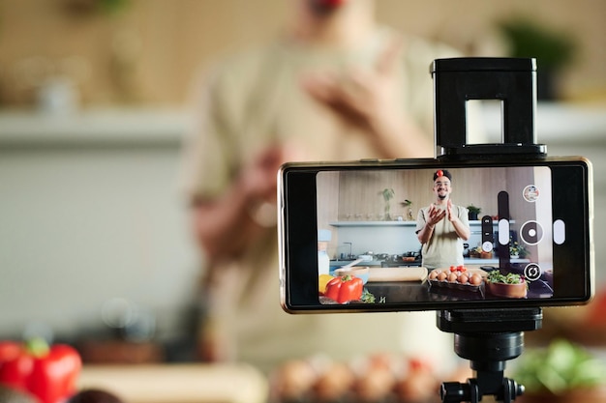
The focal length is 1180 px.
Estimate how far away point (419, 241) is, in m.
0.696
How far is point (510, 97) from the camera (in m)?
0.691
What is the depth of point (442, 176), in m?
0.688
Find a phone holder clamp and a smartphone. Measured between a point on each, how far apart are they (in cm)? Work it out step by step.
Phone holder clamp: at (485, 87), depth ≈ 69.0 cm
Smartphone: at (449, 267), depth ≈ 69.9 cm
Difference across the image ≈ 10.8 cm
Depth difference = 69.9 − 69.0 = 0.9 cm
Straight-line distance = √(difference across the image² + depth difference²) = √(10.8² + 0.9²) = 10.8 cm
